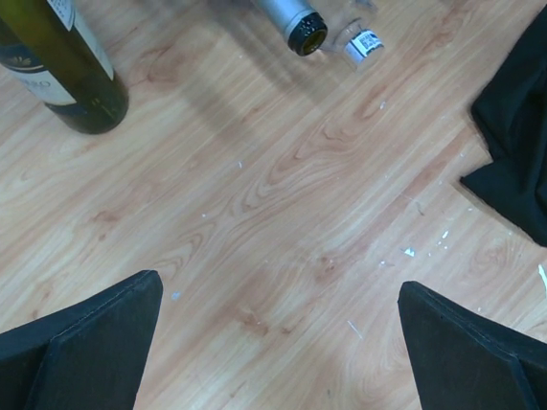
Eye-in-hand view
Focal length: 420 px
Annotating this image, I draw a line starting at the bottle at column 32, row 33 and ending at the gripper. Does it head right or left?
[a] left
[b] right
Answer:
[b]
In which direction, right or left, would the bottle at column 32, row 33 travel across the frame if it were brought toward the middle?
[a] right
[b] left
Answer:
[a]
